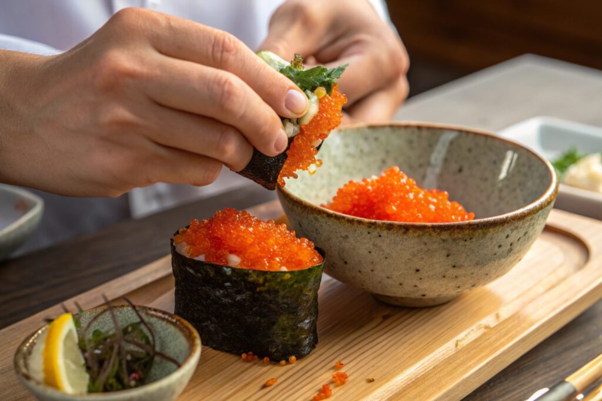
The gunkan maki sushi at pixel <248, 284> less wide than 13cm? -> Yes
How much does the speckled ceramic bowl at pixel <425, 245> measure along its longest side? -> I make the speckled ceramic bowl at pixel <425, 245> about 13.4cm.
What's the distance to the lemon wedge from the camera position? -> Roughly 42.2cm from the viewpoint.
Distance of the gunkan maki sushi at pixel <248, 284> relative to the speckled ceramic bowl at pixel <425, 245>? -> Approximately 8.6cm.
